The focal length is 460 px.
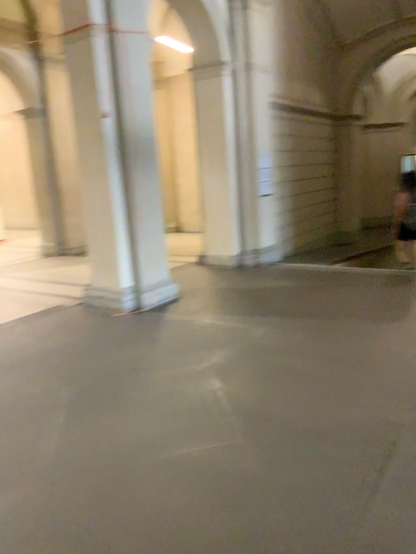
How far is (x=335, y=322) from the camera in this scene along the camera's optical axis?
4.66 metres

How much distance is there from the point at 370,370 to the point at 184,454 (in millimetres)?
1688

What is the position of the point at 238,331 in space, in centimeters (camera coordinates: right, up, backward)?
(31, -60, -461)

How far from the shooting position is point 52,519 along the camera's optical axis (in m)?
2.20

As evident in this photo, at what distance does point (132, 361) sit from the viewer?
4.04m

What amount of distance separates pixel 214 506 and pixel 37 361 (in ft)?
8.46

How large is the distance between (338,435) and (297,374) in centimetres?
87

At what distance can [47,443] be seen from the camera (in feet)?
9.37

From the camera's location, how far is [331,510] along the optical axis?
213 cm

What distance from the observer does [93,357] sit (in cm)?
420

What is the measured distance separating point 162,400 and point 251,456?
0.93m

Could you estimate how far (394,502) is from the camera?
2.15m

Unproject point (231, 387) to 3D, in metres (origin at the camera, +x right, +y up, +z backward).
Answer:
(0.18, -0.87, -3.43)

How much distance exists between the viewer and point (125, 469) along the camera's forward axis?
254 cm

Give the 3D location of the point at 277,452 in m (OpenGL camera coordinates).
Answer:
(0.40, -1.02, -2.59)

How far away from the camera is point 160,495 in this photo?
2.31 metres
